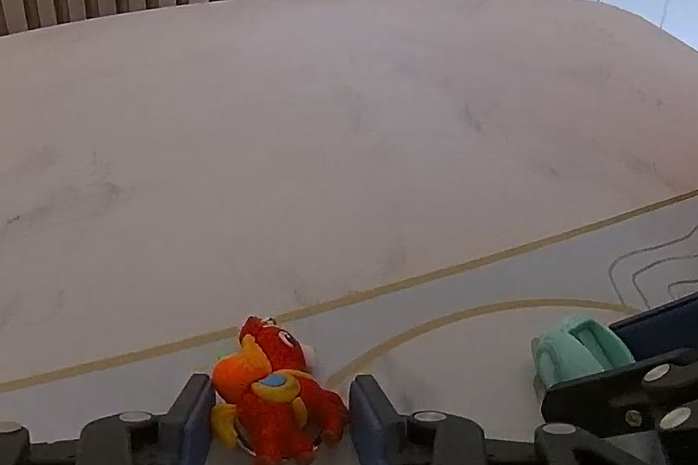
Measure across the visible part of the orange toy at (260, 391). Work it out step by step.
True size ≈ 3.2 cm
Edge pixels: (223, 358), (314, 439)
Size in pixels = sqrt((314 - 223)^2 + (439 - 358)^2) = 122 px
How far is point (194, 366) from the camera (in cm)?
18.0
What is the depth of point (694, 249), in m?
0.228
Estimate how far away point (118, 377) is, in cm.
17.5
